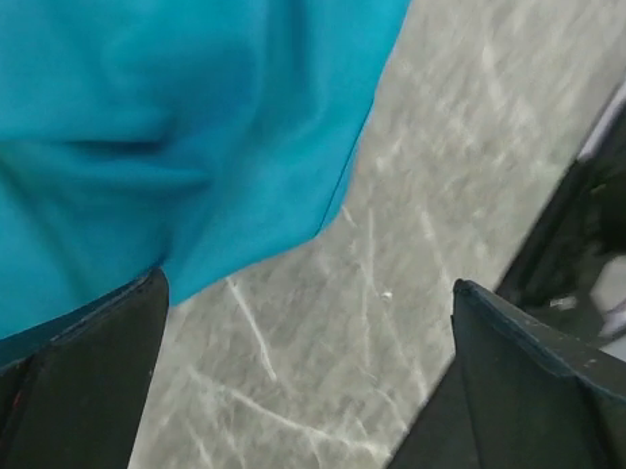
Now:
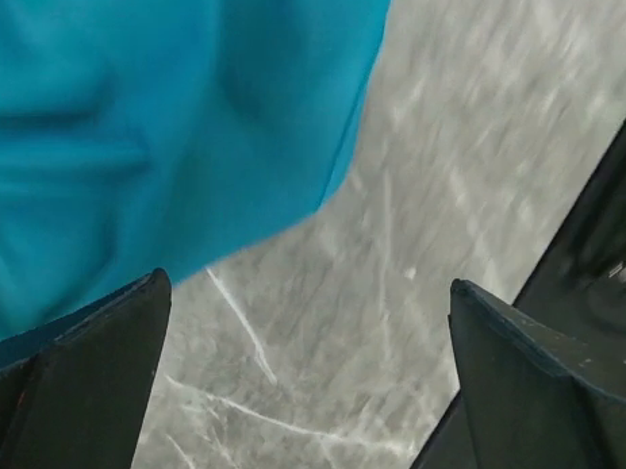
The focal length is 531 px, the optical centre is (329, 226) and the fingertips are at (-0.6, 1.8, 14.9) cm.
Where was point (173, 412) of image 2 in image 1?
[191, 399]
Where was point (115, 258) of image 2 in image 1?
[167, 262]
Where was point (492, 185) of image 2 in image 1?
[454, 226]
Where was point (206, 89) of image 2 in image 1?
[247, 134]
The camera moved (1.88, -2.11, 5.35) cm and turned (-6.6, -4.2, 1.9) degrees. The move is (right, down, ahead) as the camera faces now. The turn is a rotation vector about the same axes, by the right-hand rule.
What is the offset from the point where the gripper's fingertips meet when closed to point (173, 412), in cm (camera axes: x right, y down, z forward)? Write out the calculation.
Same point in image 1: (191, 399)
Lens distortion: small
With the camera's turn undone = (191, 399) rotated by (6.6, 4.2, -1.9) degrees = (240, 335)
Parallax in y = 335 − 412 = -77 px
Pixels from centre = 335 − 226 = 109 px
Depth = (focal length × move down − pixels from centre × move ahead) ÷ parallax = (531 × (-2.11) − 109 × 5.35) ÷ (-77) = (-1120.41 − 583.15) ÷ (-77) = -1703.56 ÷ (-77) = 22.1 cm
Right of the camera = (x − centre x) × depth ÷ focal length = (173 − 329) × 22.1 ÷ 531 = -6.5 cm
Down from the camera = (y − centre y) × depth ÷ focal length = (412 − 226) × 22.1 ÷ 531 = 7.7 cm
From the fingertips = (right, down, depth) − fingertips = (-6.5, 7.7, 22.1) − (-0.6, 1.8, 14.9) = (-5.9, 5.9, 7.2) cm
Between the fingers? no
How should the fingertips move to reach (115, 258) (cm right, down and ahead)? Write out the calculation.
Same point in image 1: (167, 262)
Lens distortion: small
With the camera's turn undone = (167, 262) rotated by (6.6, 4.2, -1.9) degrees = (209, 205)
Parallax in x = 209 − 115 = 94 px
Pixels from centre = 209 − 329 = -120 px
Depth = (focal length × move right − pixels from centre × move ahead) ÷ parallax = (531 × 1.88 − (-120) × 5.35) ÷ 94 = (998.28 − (-642)) ÷ 94 = 1640.28 ÷ 94 = 17.4 cm
Right of the camera = (x − centre x) × depth ÷ focal length = (115 − 329) × 17.4 ÷ 531 = -7.0 cm
Down from the camera = (y − centre y) × depth ÷ focal length = (258 − 226) × 17.4 ÷ 531 = 1.0 cm
From the fingertips = (right, down, depth) − fingertips = (-7.0, 1.0, 17.4) − (-0.6, 1.8, 14.9) = (-6.4, -0.8, 2.5) cm
Between the fingers? no
